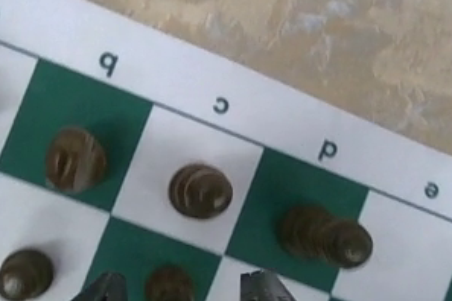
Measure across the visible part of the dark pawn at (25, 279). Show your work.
Real span: about 1.4 cm
Edges: (25, 250), (25, 300)
Apparent span = 300 - 250 = 50 px
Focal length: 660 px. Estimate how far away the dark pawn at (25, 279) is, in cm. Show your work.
Distance = focal length * real span / apparent span = 660 * 1.4 / 50 = 18.5 cm
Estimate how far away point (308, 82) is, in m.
0.210
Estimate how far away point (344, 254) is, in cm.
16.4
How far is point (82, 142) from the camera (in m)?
0.164
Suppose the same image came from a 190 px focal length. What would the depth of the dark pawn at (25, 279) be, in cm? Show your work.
Distance = focal length * real span / apparent span = 190 * 1.4 / 50 = 5.3 cm
